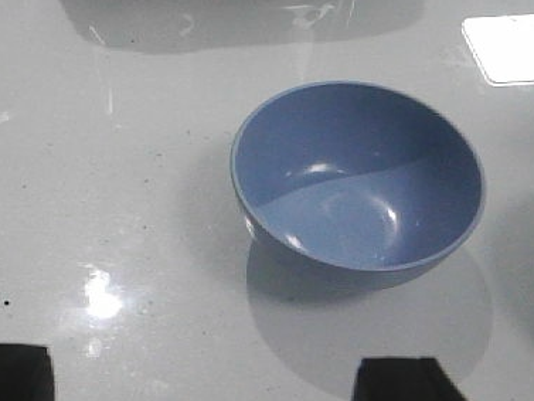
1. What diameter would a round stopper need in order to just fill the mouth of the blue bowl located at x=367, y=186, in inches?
5.1 inches
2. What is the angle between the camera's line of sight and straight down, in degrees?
40°
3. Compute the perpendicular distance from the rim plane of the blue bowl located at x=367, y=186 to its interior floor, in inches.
2.1 inches
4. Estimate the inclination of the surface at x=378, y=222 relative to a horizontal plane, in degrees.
2°
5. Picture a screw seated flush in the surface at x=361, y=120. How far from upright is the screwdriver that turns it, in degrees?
65°
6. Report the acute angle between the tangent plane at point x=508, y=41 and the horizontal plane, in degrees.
0°
